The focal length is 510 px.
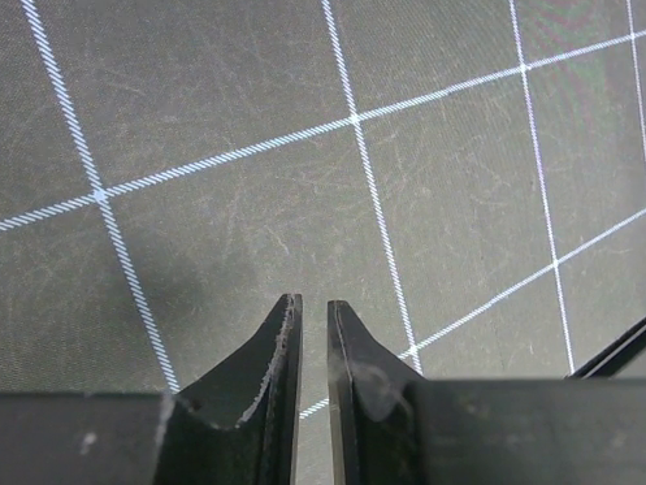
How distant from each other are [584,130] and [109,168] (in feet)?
0.839

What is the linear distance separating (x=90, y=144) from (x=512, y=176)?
7.88 inches

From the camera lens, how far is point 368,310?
0.732ft

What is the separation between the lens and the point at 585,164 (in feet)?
0.966

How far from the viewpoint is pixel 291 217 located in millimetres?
202

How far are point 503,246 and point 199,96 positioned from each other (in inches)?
6.66

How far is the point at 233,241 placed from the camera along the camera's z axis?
0.624 feet

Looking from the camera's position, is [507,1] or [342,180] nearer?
[342,180]

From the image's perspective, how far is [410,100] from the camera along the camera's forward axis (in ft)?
0.744

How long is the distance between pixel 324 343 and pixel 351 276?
0.031 m

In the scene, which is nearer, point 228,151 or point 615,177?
point 228,151

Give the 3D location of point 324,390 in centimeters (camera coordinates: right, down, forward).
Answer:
(0.1, 6.2, 21.4)

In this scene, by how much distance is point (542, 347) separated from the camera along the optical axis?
0.940 feet

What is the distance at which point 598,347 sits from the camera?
1.032 feet

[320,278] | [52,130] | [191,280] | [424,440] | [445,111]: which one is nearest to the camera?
[424,440]

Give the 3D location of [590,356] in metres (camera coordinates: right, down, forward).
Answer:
(0.165, 0.070, 0.310)

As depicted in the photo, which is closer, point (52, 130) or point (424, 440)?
point (424, 440)

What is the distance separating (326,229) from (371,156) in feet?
0.123

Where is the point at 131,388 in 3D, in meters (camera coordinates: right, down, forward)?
(-0.066, 0.050, 0.175)

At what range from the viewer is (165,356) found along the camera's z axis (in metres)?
0.180

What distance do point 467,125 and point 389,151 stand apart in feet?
0.161

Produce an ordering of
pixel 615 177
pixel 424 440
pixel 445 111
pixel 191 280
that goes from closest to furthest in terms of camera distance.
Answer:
pixel 424 440, pixel 191 280, pixel 445 111, pixel 615 177

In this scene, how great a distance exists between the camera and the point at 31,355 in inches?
6.25
